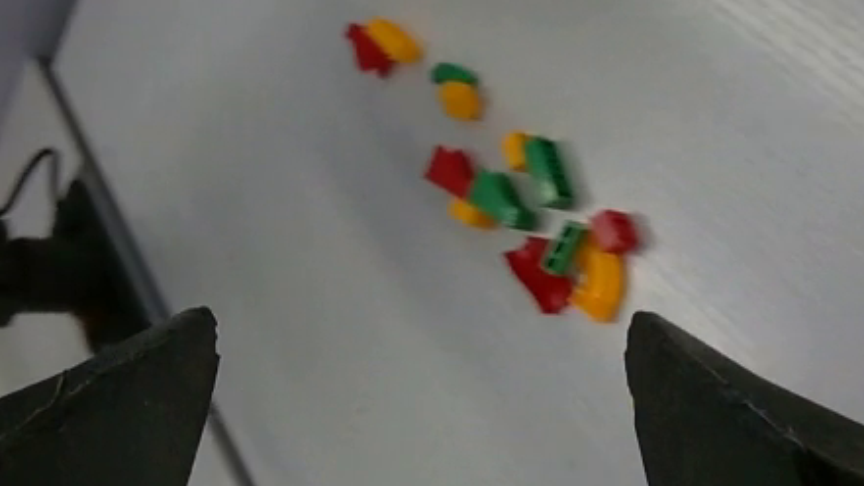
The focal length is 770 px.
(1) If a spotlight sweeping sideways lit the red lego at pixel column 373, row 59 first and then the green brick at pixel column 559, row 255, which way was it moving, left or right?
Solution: right
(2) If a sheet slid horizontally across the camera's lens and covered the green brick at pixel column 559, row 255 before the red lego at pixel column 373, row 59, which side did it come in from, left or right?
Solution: right
